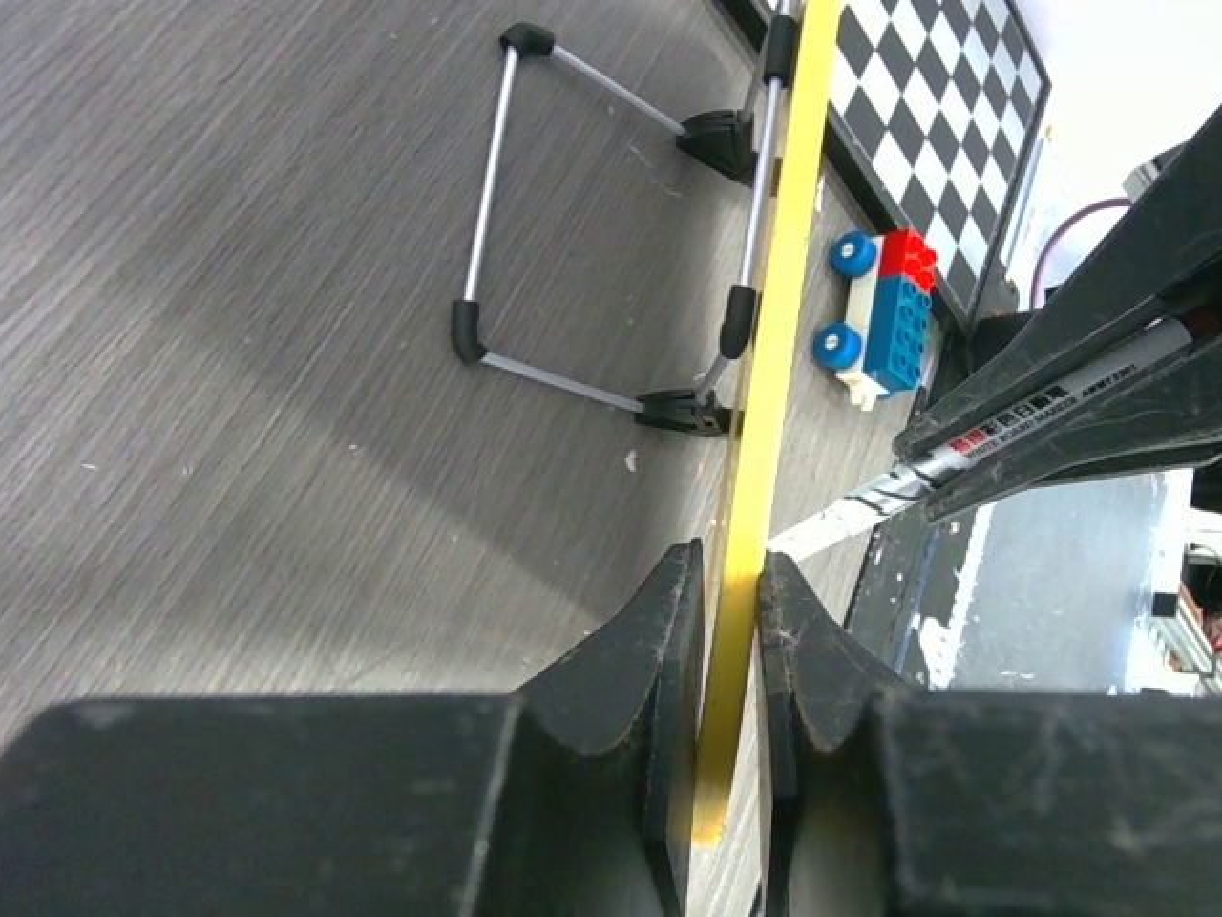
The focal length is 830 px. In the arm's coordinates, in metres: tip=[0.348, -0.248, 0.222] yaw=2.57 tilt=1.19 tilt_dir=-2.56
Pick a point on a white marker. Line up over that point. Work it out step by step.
White marker: pixel (902, 486)
Where the gripper would land: (320, 572)
Offset right in the picture ≈ 0.066 m
Offset up in the picture ≈ 0.020 m
Picture right, in the arm's axes = (cos(yaw), sin(yaw)) = (cos(2.57), sin(2.57)) = (-0.841, 0.541)
Picture up, in the arm's axes = (-sin(yaw), cos(yaw)) = (-0.541, -0.841)
Move = offset right × picture right + offset up × picture up = 0.066 × (-0.841, 0.541) + 0.020 × (-0.541, -0.841) = (-0.066, 0.019) m
New position = tip + move = (0.348, -0.248) + (-0.066, 0.019) = (0.282, -0.229) m
Distance to move = √((-0.066)² + 0.019²) = 0.069 m
Already lined up (within 0.02 m)? 0.069 ≥ 0.02, so no
